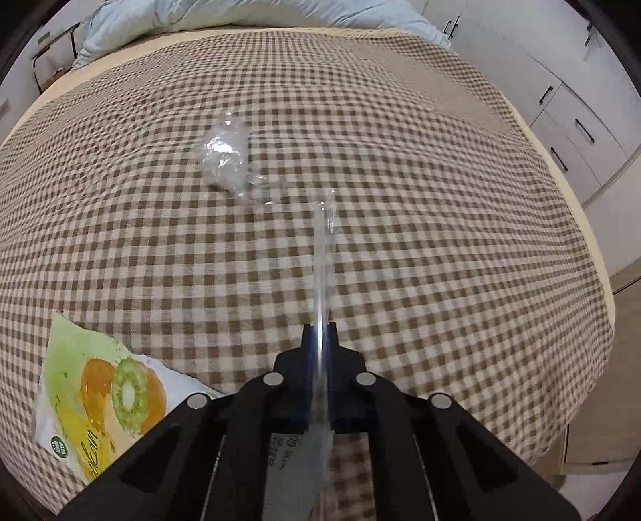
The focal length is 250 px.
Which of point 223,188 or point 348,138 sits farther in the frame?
point 348,138

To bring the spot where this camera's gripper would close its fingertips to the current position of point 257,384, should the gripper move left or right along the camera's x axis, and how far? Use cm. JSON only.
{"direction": "left", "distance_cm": 2.1}

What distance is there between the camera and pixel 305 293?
13.4 cm

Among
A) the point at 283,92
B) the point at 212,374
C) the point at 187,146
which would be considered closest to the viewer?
the point at 212,374

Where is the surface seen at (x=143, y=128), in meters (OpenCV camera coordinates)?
(-0.179, -0.145, 0.173)

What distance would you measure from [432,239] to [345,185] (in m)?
0.08

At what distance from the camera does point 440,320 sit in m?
0.14

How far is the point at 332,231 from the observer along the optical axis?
153 mm

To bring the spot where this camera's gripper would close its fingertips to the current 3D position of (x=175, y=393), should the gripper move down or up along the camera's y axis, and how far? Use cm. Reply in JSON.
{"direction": "down", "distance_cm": 2.6}

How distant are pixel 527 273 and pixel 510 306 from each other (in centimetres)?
5.5

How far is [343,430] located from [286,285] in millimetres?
83

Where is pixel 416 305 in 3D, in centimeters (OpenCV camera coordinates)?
(6.1, 2.2, 14.3)

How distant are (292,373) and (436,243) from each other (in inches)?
5.46

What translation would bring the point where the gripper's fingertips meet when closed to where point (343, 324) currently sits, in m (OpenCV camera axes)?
(0.014, -0.006, 0.001)

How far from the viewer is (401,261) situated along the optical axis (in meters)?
0.15

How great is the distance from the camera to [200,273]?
0.13 meters

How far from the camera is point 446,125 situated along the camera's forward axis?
9.74 inches

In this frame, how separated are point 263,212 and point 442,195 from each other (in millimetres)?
152

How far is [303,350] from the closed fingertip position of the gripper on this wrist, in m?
0.03

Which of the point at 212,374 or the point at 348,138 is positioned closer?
the point at 212,374

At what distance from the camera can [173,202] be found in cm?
14.3

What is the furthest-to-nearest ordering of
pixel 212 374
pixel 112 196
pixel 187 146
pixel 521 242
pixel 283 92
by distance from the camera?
pixel 283 92 → pixel 521 242 → pixel 187 146 → pixel 112 196 → pixel 212 374

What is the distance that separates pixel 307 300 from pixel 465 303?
0.11 metres

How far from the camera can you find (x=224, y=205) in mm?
149

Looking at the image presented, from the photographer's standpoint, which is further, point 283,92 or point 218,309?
point 283,92

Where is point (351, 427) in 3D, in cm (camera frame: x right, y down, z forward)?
(1.1, 5.1, 6.9)

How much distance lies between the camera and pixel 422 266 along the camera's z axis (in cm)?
15.6
